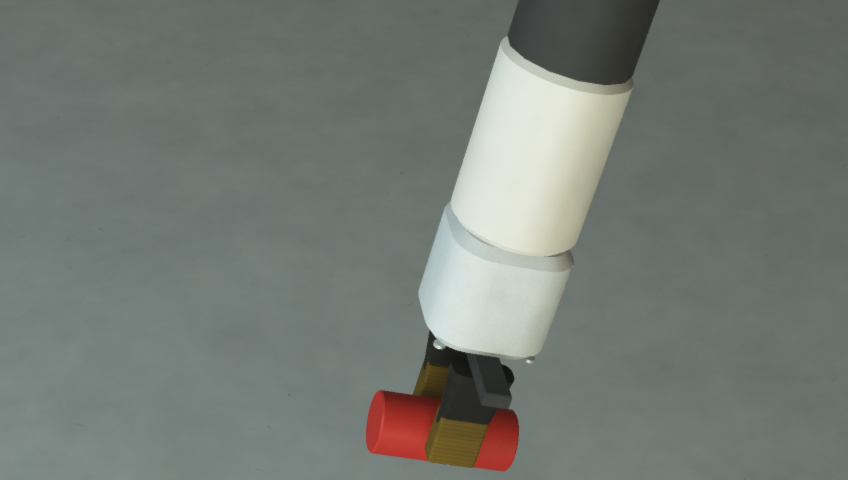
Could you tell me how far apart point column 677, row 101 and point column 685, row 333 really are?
They're about 342 millimeters apart.
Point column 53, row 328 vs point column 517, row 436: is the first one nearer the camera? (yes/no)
no
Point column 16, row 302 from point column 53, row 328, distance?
Roughly 42 millimeters.
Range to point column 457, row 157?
1301 millimeters.
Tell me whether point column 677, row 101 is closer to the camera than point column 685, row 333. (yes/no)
no
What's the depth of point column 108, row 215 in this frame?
Roughly 1208 millimeters from the viewpoint.
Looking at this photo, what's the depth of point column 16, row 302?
Depth: 1111 millimeters.
